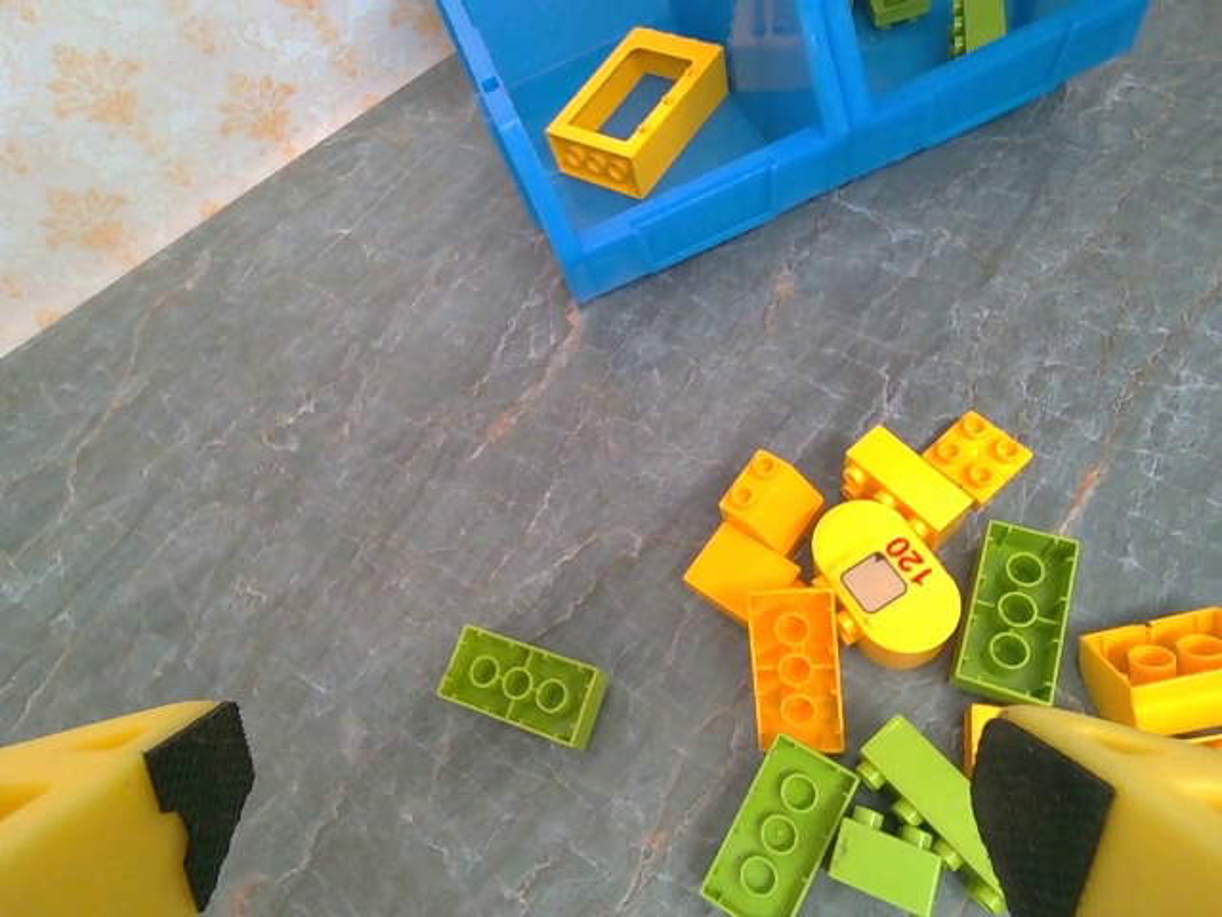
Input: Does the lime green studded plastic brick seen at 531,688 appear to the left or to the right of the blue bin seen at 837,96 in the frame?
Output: left
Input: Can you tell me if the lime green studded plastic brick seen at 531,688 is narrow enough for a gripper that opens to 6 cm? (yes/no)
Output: yes
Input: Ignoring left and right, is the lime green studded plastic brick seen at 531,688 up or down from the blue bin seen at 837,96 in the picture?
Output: down
